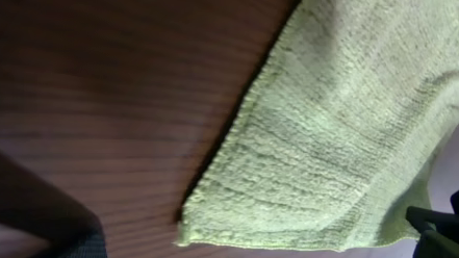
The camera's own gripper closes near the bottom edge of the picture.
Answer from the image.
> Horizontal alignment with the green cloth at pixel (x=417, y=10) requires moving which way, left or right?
Right.
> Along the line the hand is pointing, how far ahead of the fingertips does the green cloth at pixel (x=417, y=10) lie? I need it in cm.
Roughly 12 cm.
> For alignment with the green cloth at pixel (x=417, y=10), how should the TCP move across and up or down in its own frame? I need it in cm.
9 cm right; 5 cm up.
